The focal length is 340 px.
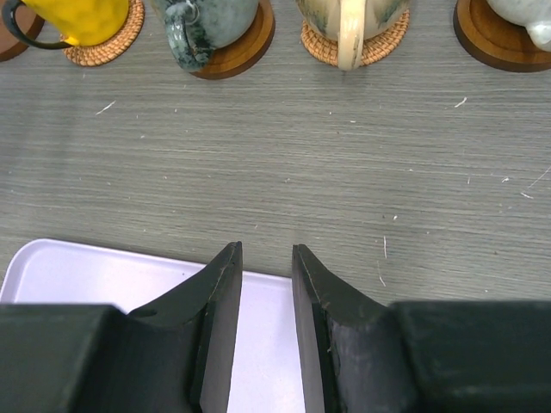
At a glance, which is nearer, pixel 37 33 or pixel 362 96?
pixel 362 96

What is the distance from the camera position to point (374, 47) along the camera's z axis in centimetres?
29.7

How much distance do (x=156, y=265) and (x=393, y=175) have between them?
0.707ft

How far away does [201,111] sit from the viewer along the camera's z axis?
32.9cm

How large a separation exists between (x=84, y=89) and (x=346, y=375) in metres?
0.411

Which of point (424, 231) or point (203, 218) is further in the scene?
point (203, 218)

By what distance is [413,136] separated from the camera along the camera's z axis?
0.278 metres

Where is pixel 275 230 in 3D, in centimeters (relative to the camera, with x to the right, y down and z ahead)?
(0.4, 1.7, 28.4)

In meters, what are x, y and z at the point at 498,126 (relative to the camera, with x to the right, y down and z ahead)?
(0.181, -0.066, 0.265)

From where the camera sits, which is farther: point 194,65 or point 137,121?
point 137,121

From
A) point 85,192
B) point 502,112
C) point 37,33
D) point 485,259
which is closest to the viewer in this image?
point 485,259

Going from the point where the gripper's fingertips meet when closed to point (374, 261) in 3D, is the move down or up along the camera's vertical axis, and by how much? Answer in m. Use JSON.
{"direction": "down", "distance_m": 0.022}

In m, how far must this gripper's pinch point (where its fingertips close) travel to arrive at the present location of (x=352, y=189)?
0.151

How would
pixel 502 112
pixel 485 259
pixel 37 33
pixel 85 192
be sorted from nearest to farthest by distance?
pixel 485 259 < pixel 502 112 < pixel 85 192 < pixel 37 33

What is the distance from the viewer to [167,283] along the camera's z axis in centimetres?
29.1

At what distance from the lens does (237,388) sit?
259 mm

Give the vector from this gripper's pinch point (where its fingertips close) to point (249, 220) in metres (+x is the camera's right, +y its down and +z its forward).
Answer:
(-0.016, -0.009, 0.142)

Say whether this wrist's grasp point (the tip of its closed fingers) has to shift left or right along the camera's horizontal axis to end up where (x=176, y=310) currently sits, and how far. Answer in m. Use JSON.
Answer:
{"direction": "left", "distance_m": 0.019}

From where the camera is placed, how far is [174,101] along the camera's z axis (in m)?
0.338

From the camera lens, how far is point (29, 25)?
39.6cm

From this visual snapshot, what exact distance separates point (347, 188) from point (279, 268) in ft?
0.283

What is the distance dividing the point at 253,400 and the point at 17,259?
0.845ft

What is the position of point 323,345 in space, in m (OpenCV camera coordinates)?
(0.010, 0.025, 0.062)

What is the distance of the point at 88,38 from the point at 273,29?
0.196 meters

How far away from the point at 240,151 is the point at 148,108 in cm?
11.4

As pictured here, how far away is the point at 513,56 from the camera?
10.43 inches

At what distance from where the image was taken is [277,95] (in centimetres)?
31.5
